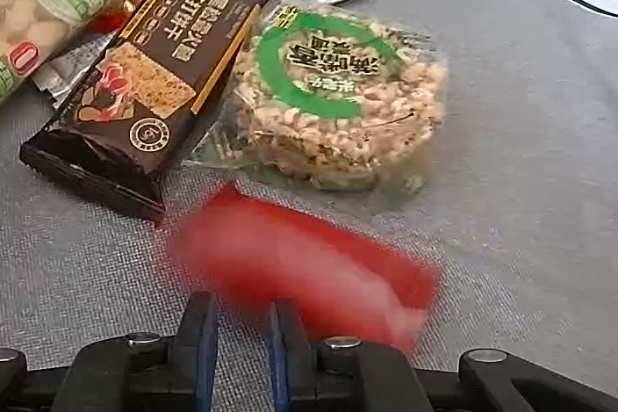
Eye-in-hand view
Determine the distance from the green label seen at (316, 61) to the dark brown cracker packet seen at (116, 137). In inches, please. around 3.1 in
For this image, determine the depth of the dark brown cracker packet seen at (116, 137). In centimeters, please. around 21.6 cm
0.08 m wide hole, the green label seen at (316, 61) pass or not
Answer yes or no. yes
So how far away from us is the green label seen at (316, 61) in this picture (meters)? around 0.238 m
